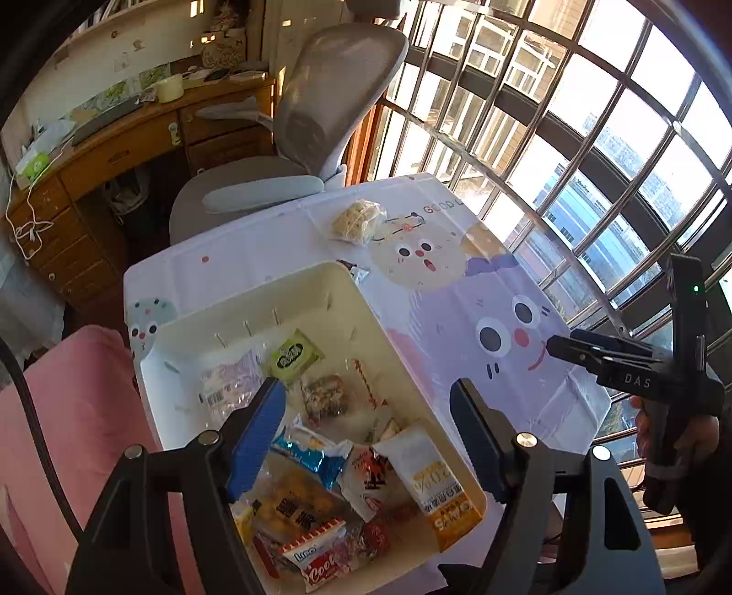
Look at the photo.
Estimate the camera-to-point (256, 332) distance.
337 mm
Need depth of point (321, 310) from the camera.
368 mm
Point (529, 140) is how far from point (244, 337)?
635 mm
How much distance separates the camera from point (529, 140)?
433 mm
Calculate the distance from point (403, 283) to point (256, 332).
220 mm
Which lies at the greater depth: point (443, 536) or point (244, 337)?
point (244, 337)
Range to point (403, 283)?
417 mm
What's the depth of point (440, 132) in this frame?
610 mm
